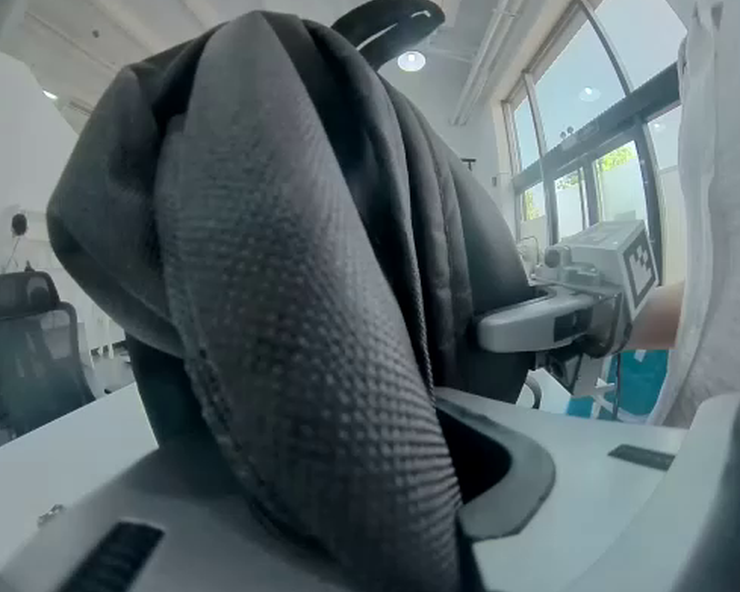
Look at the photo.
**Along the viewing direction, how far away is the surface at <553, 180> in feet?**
Around 7.7 feet.

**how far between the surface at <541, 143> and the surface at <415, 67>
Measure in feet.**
Around 8.8 feet.

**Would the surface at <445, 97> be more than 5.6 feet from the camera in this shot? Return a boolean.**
True

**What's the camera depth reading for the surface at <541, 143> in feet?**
Around 7.7 feet.

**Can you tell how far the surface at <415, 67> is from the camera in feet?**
Around 9.8 feet.

